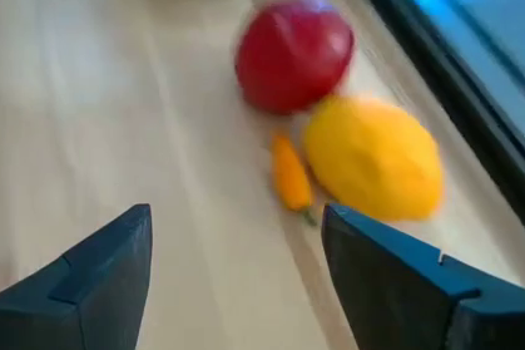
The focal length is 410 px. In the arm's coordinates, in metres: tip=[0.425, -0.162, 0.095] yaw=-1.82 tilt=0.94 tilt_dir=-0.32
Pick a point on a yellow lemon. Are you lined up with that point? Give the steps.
Yellow lemon: pixel (370, 148)
Going straight down, the gripper lands at: (206, 306)
Offset right in the image ≈ 0.072 m
Offset up in the image ≈ 0.064 m
Image right, in the arm's axes = (cos(yaw), sin(yaw)) = (cos(-1.82), sin(-1.82)) = (-0.247, -0.969)
Image up, in the arm's axes = (-sin(yaw), cos(yaw)) = (0.969, -0.247)
Move = offset right × image right + offset up × image up = 0.072 × (-0.247, -0.969) + 0.064 × (0.969, -0.247) = (0.044, -0.086) m
New position = tip + move = (0.425, -0.162) + (0.044, -0.086) = (0.469, -0.248) m
Distance to move = √(0.044² + (-0.086)²) = 0.097 m
Lined up (within 0.02 m)? 0.097 ≥ 0.02, so no
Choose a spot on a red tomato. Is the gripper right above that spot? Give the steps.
Red tomato: pixel (297, 42)
Going straight down, the gripper lands at: (206, 306)
Offset right in the image ≈ 0.042 m
Offset up in the image ≈ 0.123 m
Image right, in the arm's axes = (cos(yaw), sin(yaw)) = (cos(-1.82), sin(-1.82)) = (-0.247, -0.969)
Image up, in the arm's axes = (-sin(yaw), cos(yaw)) = (0.969, -0.247)
Move = offset right × image right + offset up × image up = 0.042 × (-0.247, -0.969) + 0.123 × (0.969, -0.247) = (0.109, -0.071) m
New position = tip + move = (0.425, -0.162) + (0.109, -0.071) = (0.534, -0.233) m
Distance to move = √(0.109² + (-0.071)²) = 0.130 m
Lined up (within 0.02 m)? 0.130 ≥ 0.02, so no
